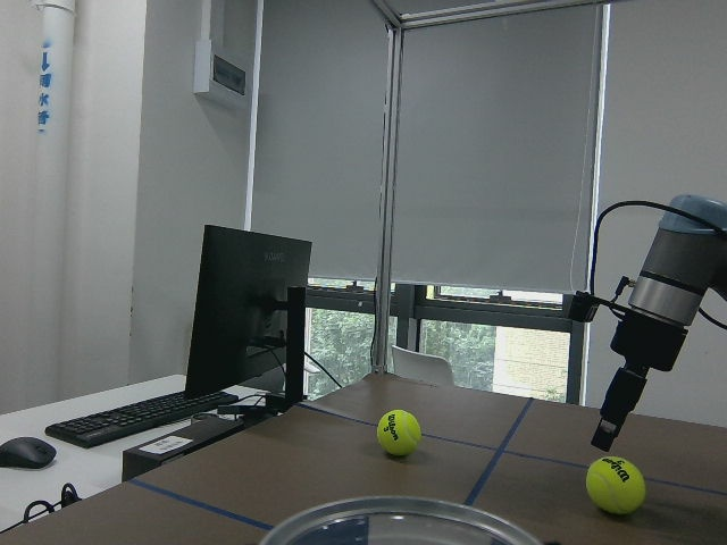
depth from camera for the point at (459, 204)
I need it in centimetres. approximately 254.4 centimetres
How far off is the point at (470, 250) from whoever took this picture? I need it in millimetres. approximately 2529 millimetres
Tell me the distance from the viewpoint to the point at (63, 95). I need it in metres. approximately 2.204 metres
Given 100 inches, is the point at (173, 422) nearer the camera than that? yes
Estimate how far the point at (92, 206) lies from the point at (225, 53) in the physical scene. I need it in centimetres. approximately 96.3 centimetres
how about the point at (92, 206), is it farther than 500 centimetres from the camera no
